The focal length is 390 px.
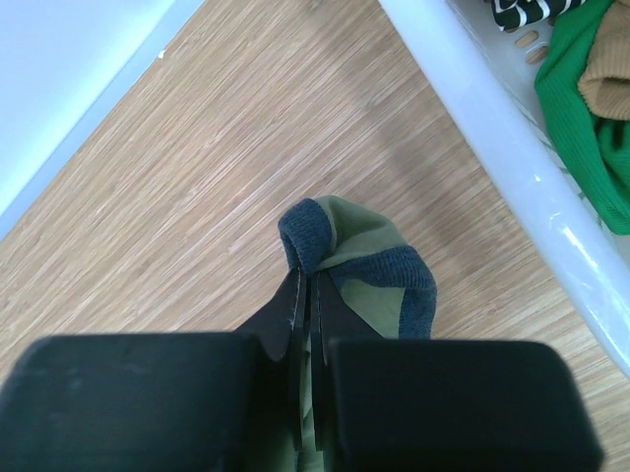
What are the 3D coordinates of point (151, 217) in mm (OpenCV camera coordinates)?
(-120, -13, 279)

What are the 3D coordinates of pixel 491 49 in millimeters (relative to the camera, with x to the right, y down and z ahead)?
(86, -91, 186)

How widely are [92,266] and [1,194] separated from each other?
0.137 metres

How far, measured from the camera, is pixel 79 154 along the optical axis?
31.0cm

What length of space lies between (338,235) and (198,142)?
0.158 m

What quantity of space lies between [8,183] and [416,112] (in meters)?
0.360

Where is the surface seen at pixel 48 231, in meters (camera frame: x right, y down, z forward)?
(-0.228, -0.003, 0.325)

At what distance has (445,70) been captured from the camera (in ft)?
0.328

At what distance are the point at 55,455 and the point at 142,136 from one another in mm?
292

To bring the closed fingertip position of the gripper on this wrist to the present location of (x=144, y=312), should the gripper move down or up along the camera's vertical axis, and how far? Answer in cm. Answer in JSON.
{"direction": "down", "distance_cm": 3.8}

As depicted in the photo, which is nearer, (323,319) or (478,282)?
(323,319)

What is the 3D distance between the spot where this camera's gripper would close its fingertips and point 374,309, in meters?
0.030

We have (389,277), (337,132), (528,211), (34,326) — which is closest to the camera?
(528,211)

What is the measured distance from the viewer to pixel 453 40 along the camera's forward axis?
0.329 feet

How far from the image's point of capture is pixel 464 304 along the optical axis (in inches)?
7.68

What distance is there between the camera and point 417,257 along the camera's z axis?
0.151 m

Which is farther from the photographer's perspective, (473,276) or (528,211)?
(473,276)

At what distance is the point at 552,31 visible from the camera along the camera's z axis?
173mm

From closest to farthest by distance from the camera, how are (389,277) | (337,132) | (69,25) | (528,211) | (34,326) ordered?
(528,211)
(389,277)
(337,132)
(69,25)
(34,326)

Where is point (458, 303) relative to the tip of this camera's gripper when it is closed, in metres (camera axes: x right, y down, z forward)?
(0.075, 0.017, 0.047)

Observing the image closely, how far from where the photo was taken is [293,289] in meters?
0.119

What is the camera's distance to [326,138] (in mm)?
227

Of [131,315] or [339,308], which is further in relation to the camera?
[131,315]

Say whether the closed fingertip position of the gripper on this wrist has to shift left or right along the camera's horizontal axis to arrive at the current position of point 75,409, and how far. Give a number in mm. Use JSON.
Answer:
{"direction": "left", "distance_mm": 16}

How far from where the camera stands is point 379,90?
0.215m

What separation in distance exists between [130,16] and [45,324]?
25.6 cm

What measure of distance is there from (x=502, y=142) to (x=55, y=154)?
358 mm
